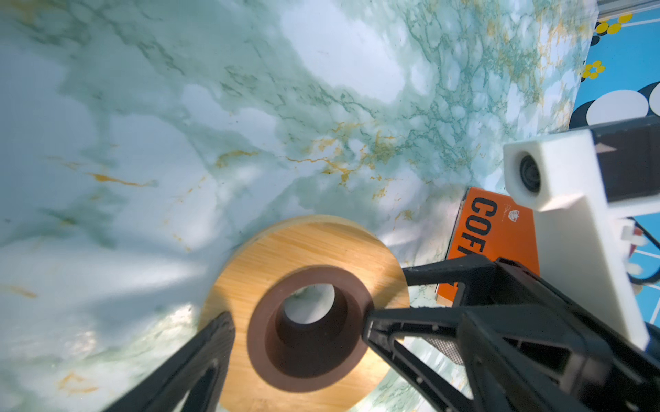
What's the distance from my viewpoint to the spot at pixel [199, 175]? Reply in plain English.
Approximately 94 millimetres.
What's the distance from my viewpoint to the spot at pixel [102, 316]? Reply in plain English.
Approximately 85 millimetres.
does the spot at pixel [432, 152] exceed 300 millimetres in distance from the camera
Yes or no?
no
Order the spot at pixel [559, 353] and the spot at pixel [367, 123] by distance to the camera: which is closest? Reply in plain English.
It's the spot at pixel [559, 353].
